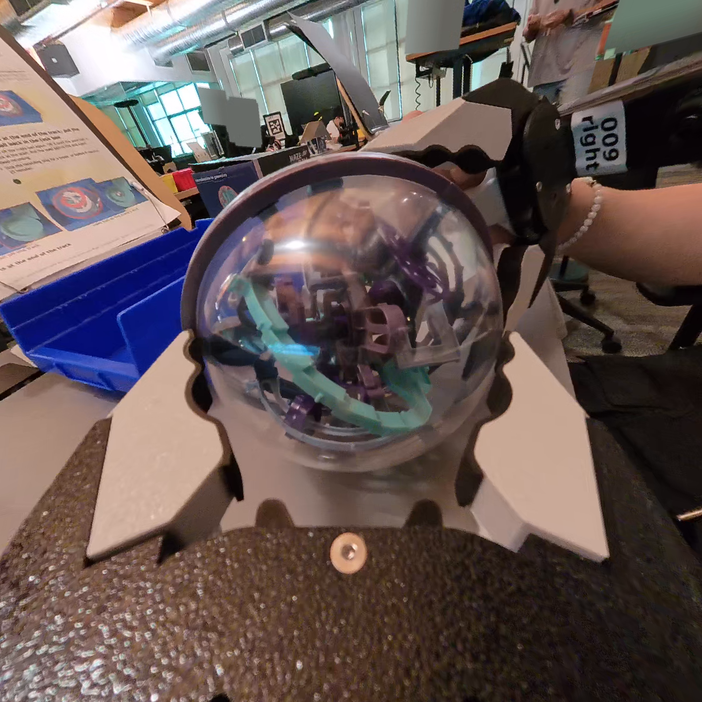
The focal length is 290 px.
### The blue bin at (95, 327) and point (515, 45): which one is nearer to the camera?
the blue bin at (95, 327)

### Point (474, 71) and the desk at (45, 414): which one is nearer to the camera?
the desk at (45, 414)

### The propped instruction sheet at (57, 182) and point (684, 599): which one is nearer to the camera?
point (684, 599)

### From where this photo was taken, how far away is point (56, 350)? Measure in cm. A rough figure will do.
approx. 31 cm

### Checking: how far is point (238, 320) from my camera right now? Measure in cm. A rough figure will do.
approx. 12 cm

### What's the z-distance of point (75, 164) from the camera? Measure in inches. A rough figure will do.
approx. 16 in

